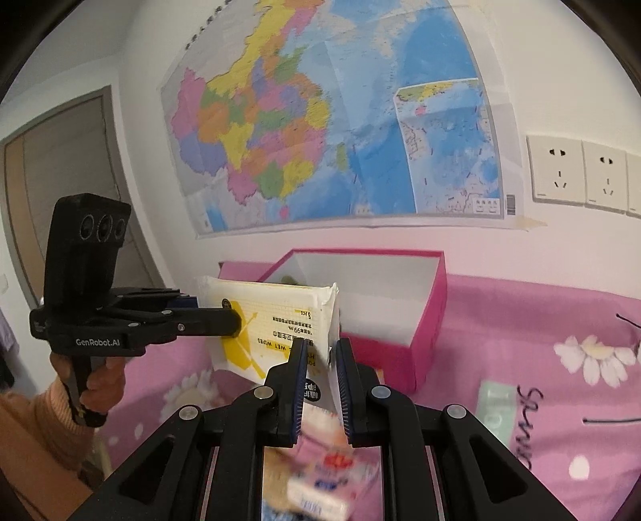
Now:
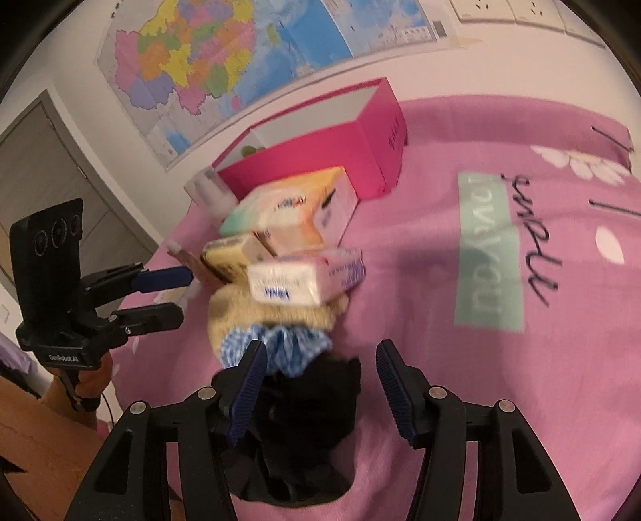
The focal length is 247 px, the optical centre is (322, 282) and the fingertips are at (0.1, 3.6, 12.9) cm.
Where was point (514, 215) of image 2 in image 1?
[513, 440]
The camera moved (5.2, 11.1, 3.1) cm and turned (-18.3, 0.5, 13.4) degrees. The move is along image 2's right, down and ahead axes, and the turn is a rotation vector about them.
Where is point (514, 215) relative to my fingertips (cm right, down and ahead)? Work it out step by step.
Same point in image 1: (513, 440)
Lens distortion: too large to triangulate
Depth ≈ 15.6 cm
Right of the camera ≈ 16.1 cm
Down from the camera ≈ -5.6 cm
Offset = (right, down, depth) - fingertips = (16.1, -5.6, 15.6) - (0.1, 3.6, 12.9) = (16.0, -9.2, 2.7) cm
Between the fingers? no
